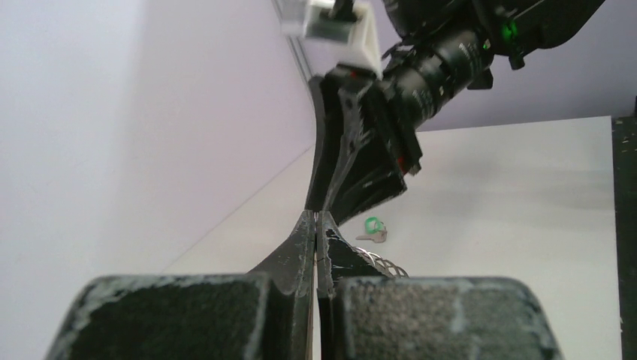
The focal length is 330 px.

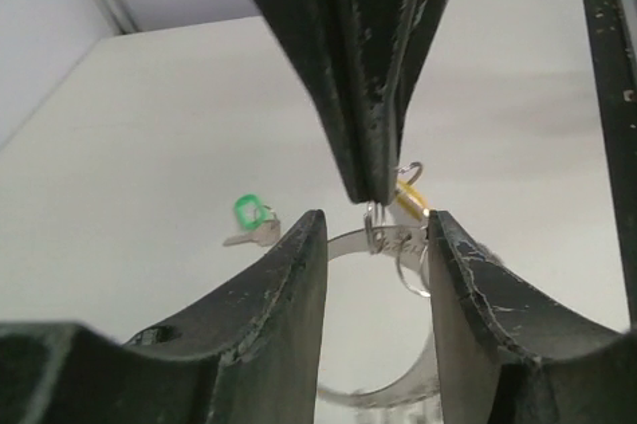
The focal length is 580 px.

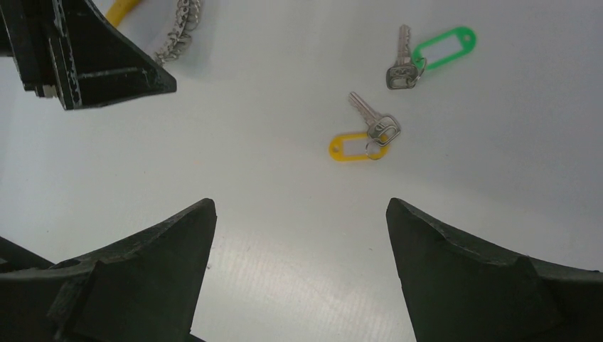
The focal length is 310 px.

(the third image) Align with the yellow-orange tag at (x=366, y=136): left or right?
right
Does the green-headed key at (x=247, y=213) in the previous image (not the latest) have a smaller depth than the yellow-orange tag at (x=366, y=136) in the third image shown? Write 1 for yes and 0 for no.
0
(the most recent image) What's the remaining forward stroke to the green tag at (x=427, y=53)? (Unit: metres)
0.139 meters
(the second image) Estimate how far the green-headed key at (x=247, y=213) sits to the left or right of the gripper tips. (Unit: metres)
left by 0.119 meters
